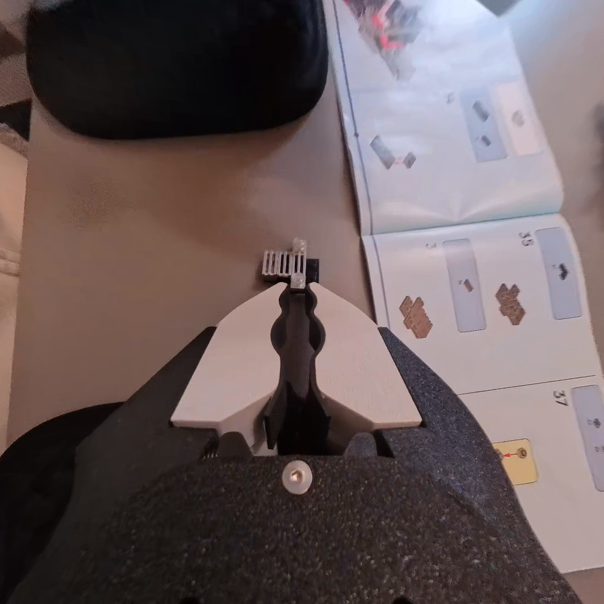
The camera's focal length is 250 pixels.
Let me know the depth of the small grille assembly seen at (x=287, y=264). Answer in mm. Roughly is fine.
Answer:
It's about 147 millimetres away.
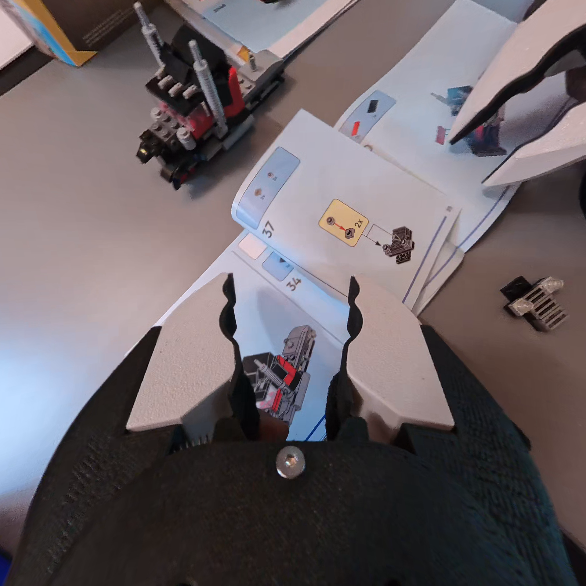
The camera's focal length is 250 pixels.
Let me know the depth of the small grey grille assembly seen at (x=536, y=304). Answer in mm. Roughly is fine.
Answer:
It's about 149 millimetres away.
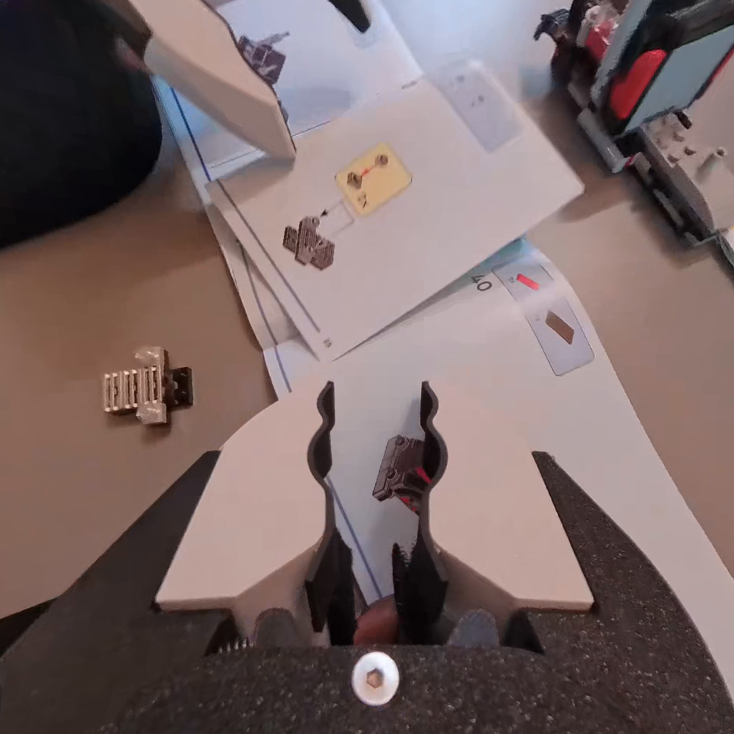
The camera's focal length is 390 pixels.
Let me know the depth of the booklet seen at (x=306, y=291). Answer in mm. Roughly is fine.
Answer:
It's about 177 millimetres away.
